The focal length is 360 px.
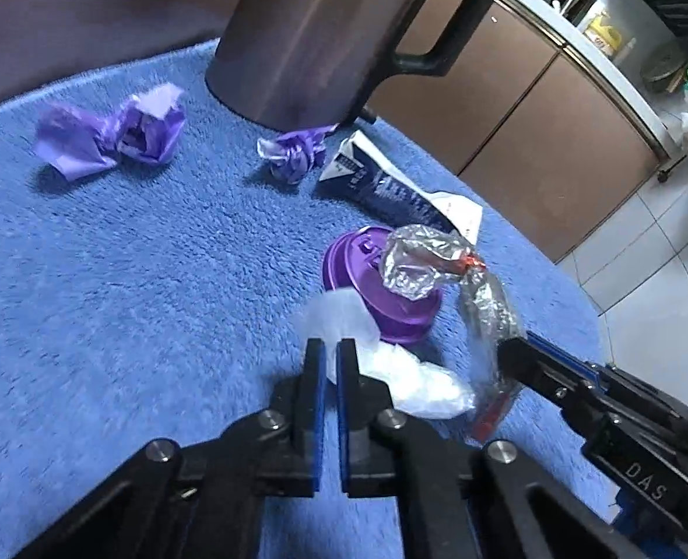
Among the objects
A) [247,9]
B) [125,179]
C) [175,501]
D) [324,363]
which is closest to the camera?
[175,501]

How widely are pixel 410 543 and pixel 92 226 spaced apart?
18.9 cm

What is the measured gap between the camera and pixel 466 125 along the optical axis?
2.931ft

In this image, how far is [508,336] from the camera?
164mm

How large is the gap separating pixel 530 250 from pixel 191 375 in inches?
15.33

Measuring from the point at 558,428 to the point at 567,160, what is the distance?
87.3cm

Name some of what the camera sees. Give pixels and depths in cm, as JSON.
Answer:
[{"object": "white plastic scrap", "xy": [413, 384], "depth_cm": 16.0}]

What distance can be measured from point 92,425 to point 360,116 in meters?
0.334

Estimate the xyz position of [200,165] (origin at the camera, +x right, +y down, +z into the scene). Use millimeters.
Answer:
(-94, -74, 213)

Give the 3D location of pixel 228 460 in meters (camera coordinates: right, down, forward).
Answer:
(-0.024, 0.039, 0.067)

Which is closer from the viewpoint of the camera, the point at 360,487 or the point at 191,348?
the point at 360,487

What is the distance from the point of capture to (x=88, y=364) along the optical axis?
11.9cm

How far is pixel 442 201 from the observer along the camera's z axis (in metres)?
0.261

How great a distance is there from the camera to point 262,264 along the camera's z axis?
0.194 meters

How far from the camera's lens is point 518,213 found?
0.991 metres

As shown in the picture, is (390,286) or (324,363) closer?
(324,363)

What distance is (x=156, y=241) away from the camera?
16.8cm

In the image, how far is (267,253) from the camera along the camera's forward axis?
0.201 meters
